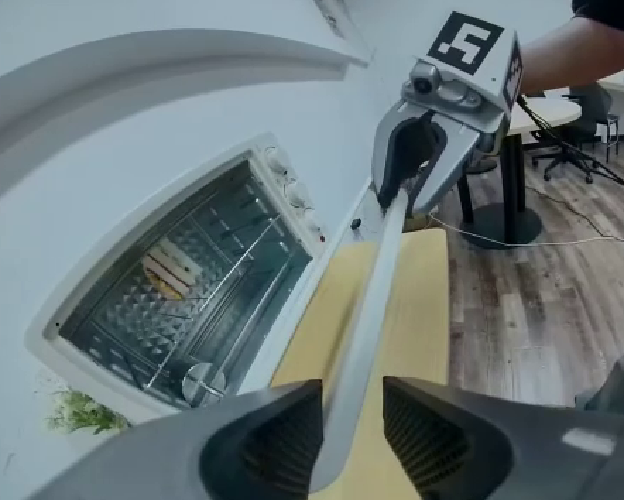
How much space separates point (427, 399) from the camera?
0.189 ft

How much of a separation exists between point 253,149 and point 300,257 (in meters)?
0.21

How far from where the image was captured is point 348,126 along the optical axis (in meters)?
1.53

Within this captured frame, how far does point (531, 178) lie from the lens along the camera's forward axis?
4.217ft

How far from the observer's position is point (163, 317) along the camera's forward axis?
388mm

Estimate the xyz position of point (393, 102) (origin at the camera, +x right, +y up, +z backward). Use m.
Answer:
(0.842, 1.688, -2.077)

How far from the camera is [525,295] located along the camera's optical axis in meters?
0.70

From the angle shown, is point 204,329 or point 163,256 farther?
point 204,329

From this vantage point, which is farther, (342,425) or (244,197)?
(244,197)

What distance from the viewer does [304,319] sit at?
1.146 ft

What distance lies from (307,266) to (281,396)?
1.098 ft

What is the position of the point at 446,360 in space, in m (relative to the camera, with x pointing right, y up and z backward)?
(0.138, -0.114, -0.174)

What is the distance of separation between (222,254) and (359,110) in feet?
6.22

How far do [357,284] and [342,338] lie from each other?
0.335 ft

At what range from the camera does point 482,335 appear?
711 millimetres

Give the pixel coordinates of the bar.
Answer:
(369, 300)

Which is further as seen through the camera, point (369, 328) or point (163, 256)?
point (163, 256)

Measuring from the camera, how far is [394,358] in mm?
210
